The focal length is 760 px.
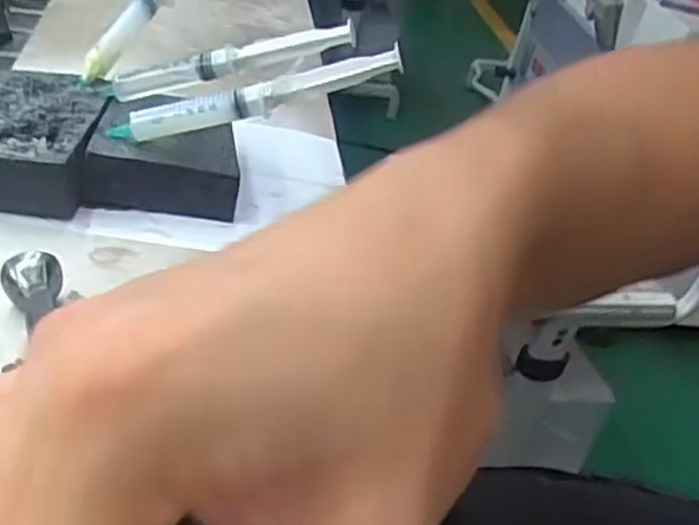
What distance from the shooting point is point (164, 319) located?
128 mm

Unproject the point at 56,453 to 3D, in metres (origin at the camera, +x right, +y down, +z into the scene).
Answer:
(-0.047, 0.031, 0.117)

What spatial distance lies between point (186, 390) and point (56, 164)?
320 mm

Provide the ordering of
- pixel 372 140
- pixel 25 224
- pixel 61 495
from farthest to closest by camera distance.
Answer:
1. pixel 372 140
2. pixel 25 224
3. pixel 61 495

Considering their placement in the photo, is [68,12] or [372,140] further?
[372,140]

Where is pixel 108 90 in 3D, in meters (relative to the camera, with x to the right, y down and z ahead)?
(-0.154, -0.108, 0.484)

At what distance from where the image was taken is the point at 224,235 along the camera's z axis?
0.450m

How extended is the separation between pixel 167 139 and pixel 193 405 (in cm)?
33.6

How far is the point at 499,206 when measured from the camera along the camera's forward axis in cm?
17.3

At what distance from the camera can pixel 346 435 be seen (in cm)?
13.7

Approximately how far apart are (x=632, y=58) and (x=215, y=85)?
256 mm

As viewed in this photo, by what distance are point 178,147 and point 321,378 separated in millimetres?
324

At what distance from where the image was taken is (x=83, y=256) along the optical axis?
395 millimetres

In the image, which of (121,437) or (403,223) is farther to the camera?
(403,223)

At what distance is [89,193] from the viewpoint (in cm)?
42.5

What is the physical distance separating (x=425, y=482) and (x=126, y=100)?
397 millimetres

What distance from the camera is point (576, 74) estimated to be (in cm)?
28.0

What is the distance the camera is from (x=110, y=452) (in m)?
0.118

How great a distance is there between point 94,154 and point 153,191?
0.038m

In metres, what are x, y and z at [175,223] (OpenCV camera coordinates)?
(-0.101, -0.022, 0.439)

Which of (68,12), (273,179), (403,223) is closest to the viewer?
(403,223)

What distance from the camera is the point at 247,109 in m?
0.427
